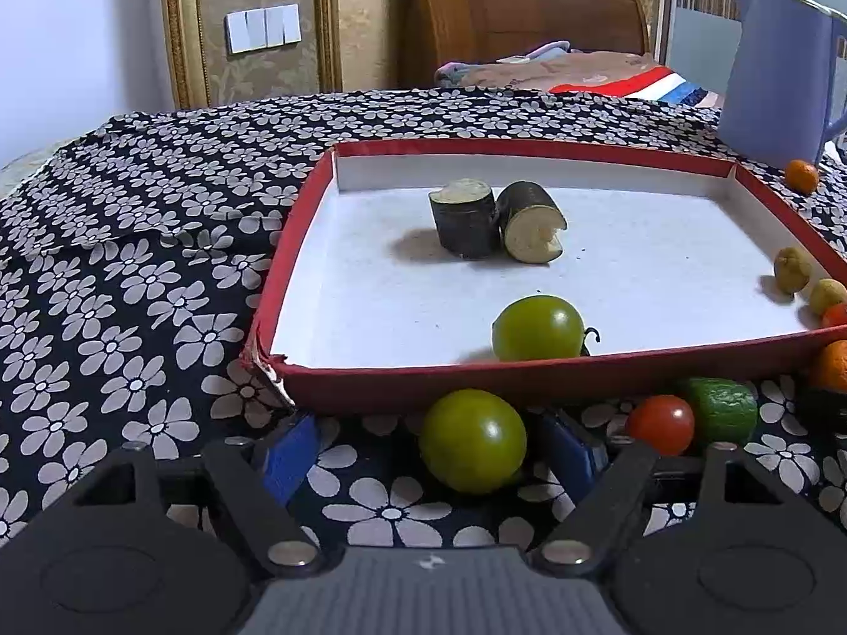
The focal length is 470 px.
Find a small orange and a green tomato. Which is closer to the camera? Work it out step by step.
Small orange: pixel (801, 174), depth ≈ 37.9 cm
Green tomato: pixel (471, 441), depth ≈ 13.1 cm
Depths: 13.1 < 37.9
Closer to the camera: green tomato
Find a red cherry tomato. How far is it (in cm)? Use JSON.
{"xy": [661, 422], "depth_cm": 14.4}
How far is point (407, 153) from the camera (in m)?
0.297
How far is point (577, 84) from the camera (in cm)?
112.7
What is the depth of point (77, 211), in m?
0.323
